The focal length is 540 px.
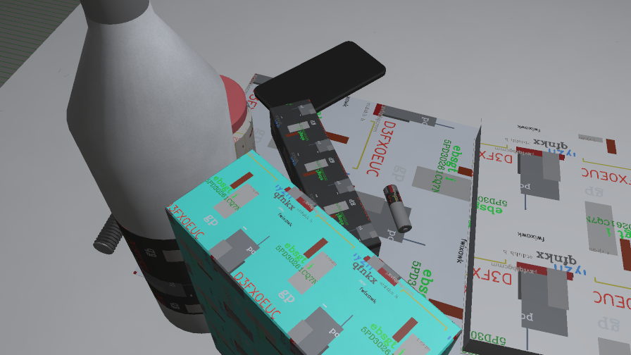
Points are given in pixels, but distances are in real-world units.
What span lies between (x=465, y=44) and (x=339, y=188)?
32.2 centimetres

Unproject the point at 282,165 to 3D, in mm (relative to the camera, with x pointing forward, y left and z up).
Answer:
(575, 36, 13)

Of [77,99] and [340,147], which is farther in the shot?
[340,147]

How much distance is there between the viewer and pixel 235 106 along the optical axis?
0.470 m

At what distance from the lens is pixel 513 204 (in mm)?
507

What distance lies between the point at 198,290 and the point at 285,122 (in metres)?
0.246

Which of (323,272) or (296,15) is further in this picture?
(296,15)

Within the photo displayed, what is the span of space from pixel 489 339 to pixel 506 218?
12.2 cm

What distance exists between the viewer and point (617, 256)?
0.474m

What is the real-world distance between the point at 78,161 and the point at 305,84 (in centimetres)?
26.8

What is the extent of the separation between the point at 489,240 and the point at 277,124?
0.777ft

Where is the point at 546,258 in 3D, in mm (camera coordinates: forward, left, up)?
(472, -203, -71)

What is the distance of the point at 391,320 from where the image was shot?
0.249 m

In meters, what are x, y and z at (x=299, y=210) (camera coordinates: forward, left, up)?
(0.286, 0.008, -0.017)

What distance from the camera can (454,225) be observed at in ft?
1.743

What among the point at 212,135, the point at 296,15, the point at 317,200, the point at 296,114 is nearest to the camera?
the point at 212,135

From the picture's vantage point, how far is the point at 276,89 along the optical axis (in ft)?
2.079

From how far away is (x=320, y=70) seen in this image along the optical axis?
655 millimetres

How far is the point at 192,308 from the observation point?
1.375 ft

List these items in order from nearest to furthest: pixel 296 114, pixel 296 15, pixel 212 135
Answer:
pixel 212 135
pixel 296 114
pixel 296 15

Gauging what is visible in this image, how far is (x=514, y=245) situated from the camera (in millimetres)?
480

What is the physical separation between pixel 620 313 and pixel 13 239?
0.547m

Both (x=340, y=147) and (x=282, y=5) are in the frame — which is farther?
(x=282, y=5)
